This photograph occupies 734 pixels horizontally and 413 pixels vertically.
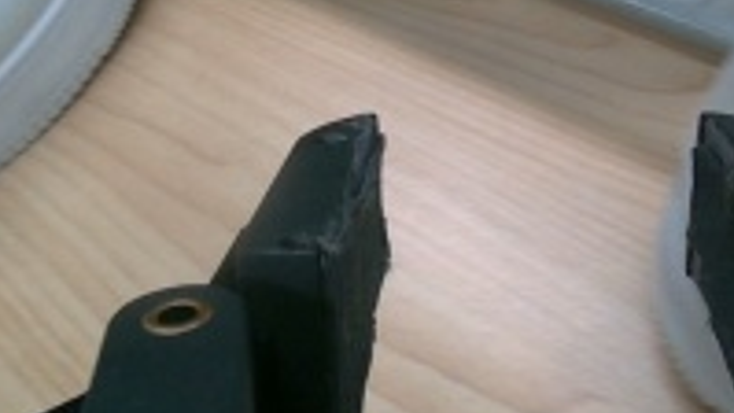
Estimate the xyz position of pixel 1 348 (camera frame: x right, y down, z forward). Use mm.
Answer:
(-106, 41, 257)

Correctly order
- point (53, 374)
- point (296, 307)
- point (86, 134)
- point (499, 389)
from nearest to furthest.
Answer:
1. point (296, 307)
2. point (499, 389)
3. point (53, 374)
4. point (86, 134)

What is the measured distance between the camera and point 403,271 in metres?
0.225

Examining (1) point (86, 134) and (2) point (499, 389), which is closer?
(2) point (499, 389)

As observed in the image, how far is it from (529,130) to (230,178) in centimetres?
9.5

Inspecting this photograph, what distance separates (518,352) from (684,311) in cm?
4.6

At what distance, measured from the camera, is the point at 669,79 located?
0.225 m

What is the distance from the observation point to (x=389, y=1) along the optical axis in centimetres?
27.3

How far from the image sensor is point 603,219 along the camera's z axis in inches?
8.39

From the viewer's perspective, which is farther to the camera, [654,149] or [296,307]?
[654,149]

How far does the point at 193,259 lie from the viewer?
0.819ft

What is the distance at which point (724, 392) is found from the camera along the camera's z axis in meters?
0.168

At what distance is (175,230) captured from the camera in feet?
0.844

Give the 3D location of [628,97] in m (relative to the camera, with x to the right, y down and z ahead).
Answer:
(0.077, -0.032, 0.227)

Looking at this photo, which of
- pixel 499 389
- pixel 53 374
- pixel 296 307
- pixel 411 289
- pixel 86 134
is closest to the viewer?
pixel 296 307

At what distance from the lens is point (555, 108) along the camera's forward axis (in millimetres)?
233

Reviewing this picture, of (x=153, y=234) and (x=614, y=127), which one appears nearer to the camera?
(x=614, y=127)

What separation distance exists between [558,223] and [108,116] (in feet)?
0.530

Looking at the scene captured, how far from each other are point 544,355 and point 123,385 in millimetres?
152

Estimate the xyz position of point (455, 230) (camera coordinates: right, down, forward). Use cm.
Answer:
(2.6, 0.7, 22.6)

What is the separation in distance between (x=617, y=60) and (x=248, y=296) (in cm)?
18.7

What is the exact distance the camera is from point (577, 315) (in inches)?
8.03
